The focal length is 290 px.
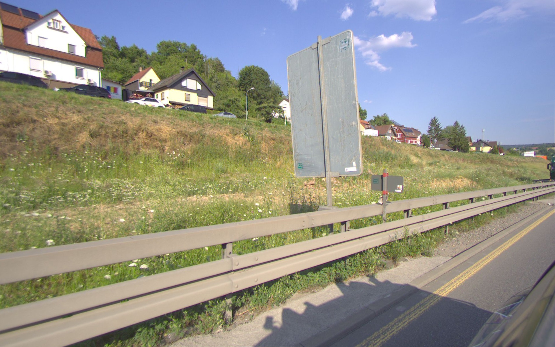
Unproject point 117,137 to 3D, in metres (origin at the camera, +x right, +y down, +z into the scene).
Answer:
(-10.15, -2.04, 18.65)

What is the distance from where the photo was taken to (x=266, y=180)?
25.6 ft

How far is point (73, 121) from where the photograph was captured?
17.7m

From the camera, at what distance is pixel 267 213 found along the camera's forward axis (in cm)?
723

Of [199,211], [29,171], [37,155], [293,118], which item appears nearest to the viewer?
[293,118]

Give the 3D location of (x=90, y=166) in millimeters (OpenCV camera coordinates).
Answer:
(-9440, -192, 14803)

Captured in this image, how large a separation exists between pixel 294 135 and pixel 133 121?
20060 millimetres

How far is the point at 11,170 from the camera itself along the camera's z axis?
11811 mm

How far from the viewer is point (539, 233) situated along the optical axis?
677 cm

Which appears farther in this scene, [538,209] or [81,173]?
[81,173]

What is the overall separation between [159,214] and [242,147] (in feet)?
68.3

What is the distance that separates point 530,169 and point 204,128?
59.6m

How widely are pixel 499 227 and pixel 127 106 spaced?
85.5 feet

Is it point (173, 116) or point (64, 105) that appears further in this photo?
point (173, 116)

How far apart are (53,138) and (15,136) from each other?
1.62 meters

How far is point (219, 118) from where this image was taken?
3208 centimetres

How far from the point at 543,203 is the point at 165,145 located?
21.9m

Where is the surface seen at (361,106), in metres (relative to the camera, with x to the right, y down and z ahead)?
(1.25, -0.87, 4.09)

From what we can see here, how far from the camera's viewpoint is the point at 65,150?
49.9 feet

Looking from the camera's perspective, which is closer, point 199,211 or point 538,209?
point 199,211

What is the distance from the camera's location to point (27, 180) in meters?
11.2

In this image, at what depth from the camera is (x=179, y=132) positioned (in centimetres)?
2283

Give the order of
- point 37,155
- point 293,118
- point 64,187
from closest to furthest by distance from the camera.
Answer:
point 293,118 → point 64,187 → point 37,155
